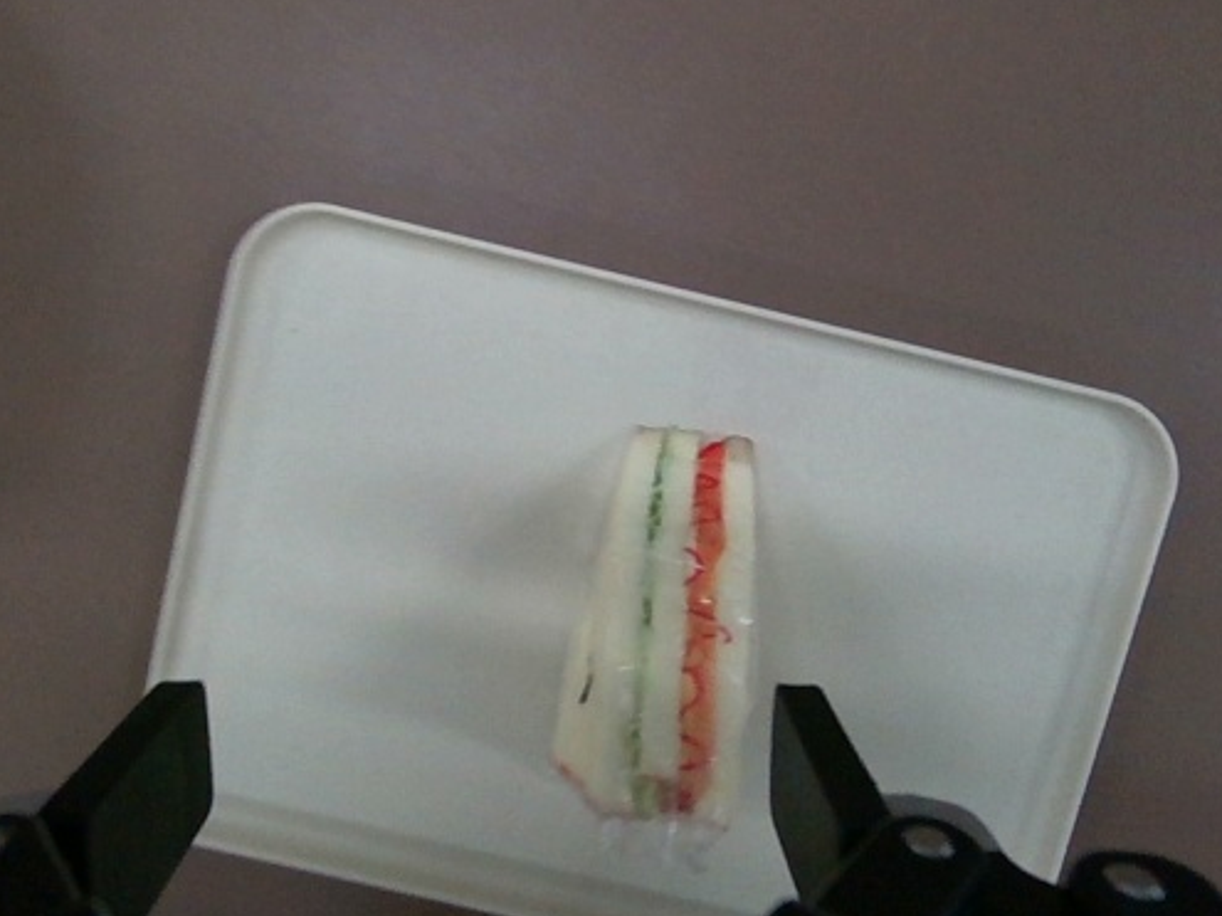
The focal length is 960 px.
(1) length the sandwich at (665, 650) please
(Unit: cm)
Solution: 14.2 cm
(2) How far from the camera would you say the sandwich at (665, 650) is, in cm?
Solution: 33.2 cm
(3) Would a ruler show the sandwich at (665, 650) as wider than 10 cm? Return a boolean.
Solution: false
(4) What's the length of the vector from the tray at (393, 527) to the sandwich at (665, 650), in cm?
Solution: 12.0 cm
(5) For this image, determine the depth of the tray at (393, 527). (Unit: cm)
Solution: 38.2 cm
